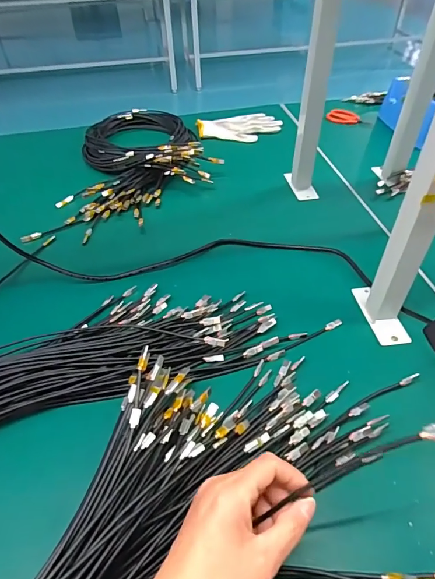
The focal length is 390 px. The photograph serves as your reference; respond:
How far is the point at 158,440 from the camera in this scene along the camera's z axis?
0.356 meters

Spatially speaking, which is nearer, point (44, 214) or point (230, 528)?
point (230, 528)

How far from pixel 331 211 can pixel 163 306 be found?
1.197 feet

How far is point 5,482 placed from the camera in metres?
0.423

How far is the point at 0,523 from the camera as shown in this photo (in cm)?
40.7

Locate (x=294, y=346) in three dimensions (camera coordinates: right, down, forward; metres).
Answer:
(0.094, 0.070, 0.475)

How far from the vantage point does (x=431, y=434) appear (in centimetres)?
23.2

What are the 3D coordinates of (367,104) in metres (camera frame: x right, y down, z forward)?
(0.413, -0.511, 1.065)

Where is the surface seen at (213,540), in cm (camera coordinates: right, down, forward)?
(-0.3, 15.2, 23.2)

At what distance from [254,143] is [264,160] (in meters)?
0.106

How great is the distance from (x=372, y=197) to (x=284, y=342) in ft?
1.251

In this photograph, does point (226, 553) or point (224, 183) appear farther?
point (224, 183)

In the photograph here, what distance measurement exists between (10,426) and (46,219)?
72.9cm

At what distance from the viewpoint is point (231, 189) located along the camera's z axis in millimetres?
759

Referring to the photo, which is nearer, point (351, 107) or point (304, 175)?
point (304, 175)

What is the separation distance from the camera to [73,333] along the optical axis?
0.502 metres

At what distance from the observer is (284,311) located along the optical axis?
52.0 cm

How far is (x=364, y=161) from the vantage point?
83.3cm

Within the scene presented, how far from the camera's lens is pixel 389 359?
45.6cm

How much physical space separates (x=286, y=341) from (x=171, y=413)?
17.6 centimetres

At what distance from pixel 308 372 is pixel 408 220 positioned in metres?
0.195

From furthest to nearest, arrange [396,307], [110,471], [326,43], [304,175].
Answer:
[304,175], [326,43], [396,307], [110,471]

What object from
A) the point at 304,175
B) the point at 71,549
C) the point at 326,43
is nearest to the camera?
the point at 71,549
